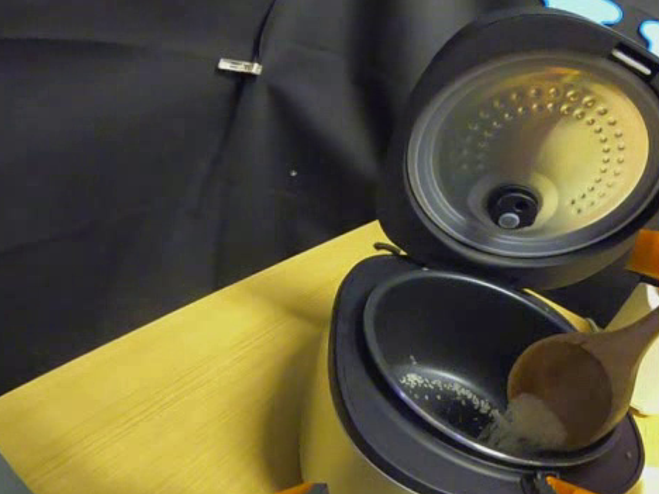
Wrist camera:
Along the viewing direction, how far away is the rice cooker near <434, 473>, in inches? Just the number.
7.3
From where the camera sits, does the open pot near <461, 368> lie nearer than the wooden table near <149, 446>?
No
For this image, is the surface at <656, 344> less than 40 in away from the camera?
Yes
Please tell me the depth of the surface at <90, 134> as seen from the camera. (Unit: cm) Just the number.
67.1
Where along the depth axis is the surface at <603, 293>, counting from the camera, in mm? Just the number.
734
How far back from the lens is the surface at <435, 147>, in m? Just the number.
0.315
